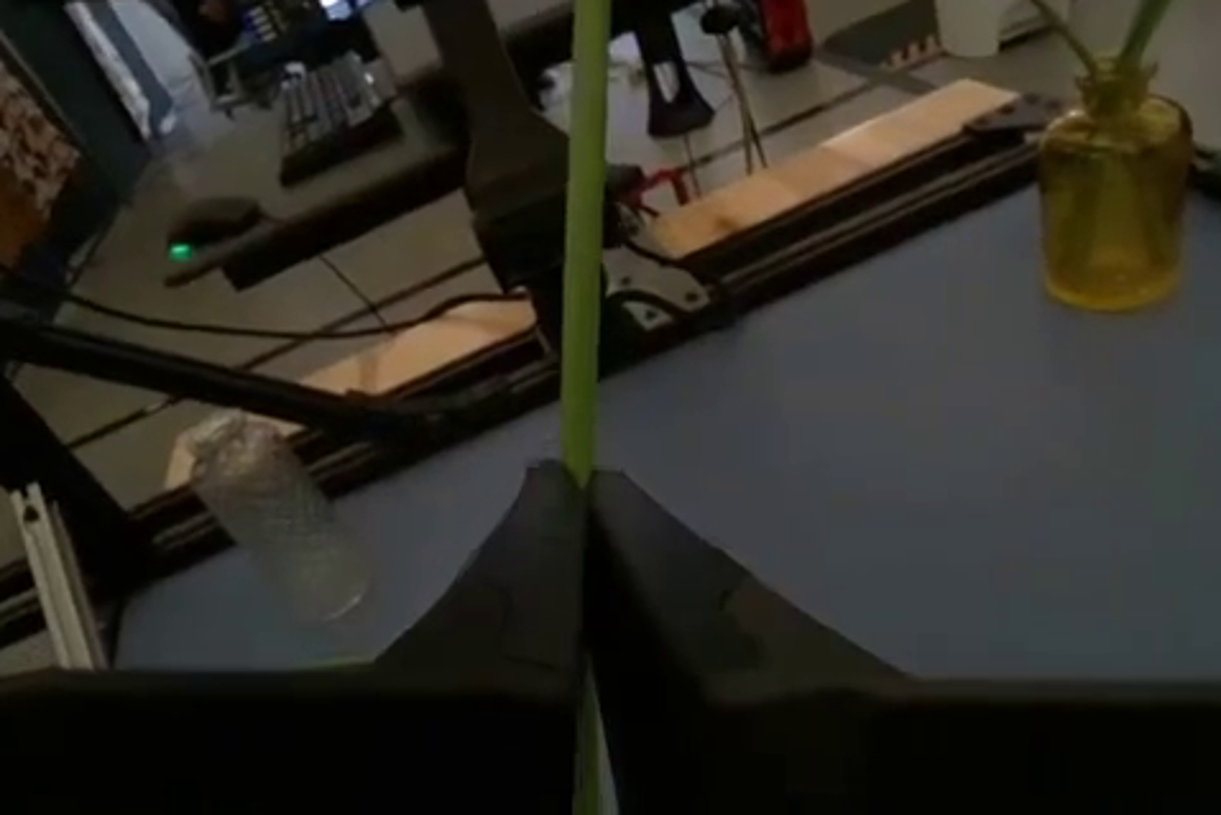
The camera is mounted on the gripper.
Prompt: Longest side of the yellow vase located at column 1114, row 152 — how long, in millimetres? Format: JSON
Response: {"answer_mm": 126}

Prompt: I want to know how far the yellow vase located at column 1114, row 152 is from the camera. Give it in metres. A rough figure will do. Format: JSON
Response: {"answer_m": 0.41}

